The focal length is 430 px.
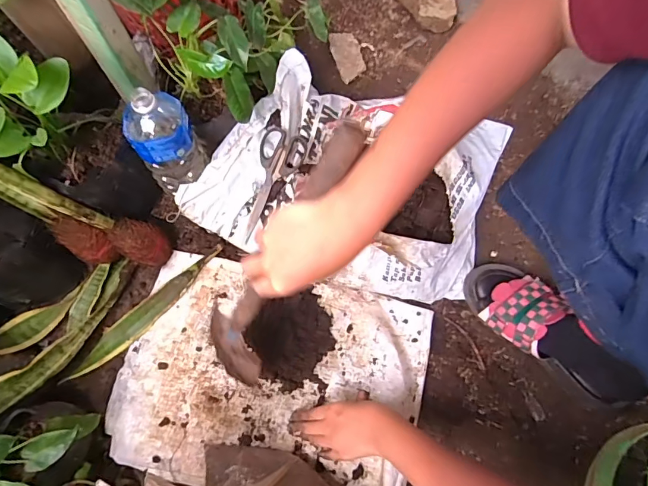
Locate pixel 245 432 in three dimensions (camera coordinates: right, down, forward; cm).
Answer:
(-11.5, 27.8, 62.4)

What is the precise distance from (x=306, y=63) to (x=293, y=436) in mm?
642

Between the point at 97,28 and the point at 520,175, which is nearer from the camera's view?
the point at 520,175

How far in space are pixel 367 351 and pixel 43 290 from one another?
51.5 cm

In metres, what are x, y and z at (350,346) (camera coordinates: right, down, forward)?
(0.041, 0.160, 0.662)

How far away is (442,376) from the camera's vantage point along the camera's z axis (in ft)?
2.132

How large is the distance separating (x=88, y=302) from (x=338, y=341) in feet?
1.321

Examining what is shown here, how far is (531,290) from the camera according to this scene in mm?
652

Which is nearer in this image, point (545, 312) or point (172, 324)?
point (545, 312)

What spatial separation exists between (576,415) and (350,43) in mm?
772

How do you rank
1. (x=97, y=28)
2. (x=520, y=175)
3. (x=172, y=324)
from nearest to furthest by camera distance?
1. (x=520, y=175)
2. (x=97, y=28)
3. (x=172, y=324)

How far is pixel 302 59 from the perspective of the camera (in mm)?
792

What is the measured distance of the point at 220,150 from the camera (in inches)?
27.85

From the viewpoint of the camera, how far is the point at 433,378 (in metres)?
0.645

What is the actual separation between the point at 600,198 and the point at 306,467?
1.609 ft

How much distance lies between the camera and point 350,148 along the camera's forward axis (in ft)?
1.126

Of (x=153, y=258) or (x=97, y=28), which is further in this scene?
(x=153, y=258)

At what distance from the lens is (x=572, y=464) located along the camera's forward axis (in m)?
0.609

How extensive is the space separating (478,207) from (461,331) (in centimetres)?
21.2

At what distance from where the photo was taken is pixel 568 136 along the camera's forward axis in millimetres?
415

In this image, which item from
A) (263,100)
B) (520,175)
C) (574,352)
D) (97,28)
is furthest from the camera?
(263,100)

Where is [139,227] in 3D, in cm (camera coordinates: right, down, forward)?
(-28.8, -2.5, 66.6)

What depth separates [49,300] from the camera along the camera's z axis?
2.259 feet
